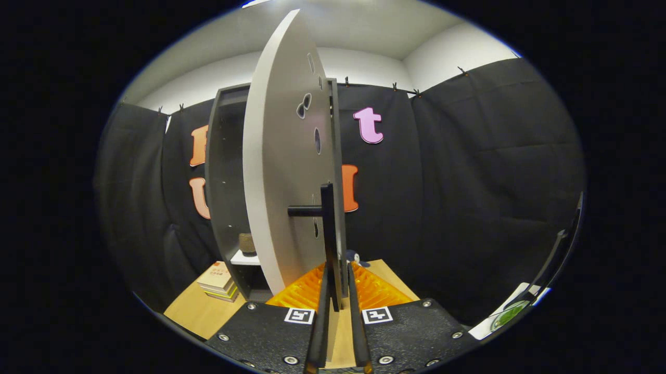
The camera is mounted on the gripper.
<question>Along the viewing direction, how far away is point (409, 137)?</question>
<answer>About 920 mm from the camera.</answer>
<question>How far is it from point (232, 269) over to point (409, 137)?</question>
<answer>Just about 1120 mm.</answer>
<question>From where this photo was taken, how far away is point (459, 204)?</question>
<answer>Depth: 754 mm.</answer>
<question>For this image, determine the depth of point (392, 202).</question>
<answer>I'd estimate 947 mm.</answer>
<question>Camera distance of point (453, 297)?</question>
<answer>Its depth is about 691 mm.</answer>
